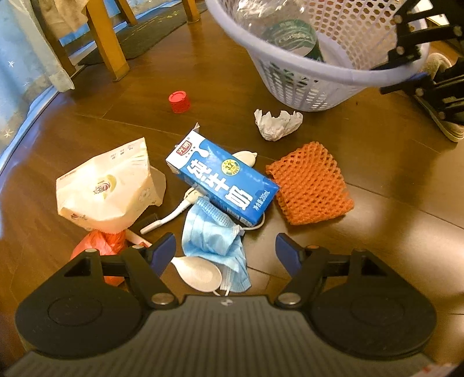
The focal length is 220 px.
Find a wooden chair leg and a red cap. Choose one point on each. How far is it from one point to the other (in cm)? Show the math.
Wooden chair leg: at (100, 25), depth ≈ 32.2 cm
Red cap: at (179, 101), depth ≈ 33.2 cm
Gap in the image plane ≈ 29.9 cm
Depth gap = 33.2 - 32.2 = 1.0 cm
Straight-line distance = sqrt(gap in the image plane^2 + depth gap^2) = sqrt(29.9^2 + 1.0^2) = 29.9 cm
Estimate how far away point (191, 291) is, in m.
0.214
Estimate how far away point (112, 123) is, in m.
0.371
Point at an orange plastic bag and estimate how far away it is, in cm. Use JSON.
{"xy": [108, 244], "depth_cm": 20.4}
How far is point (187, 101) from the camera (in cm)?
34.7
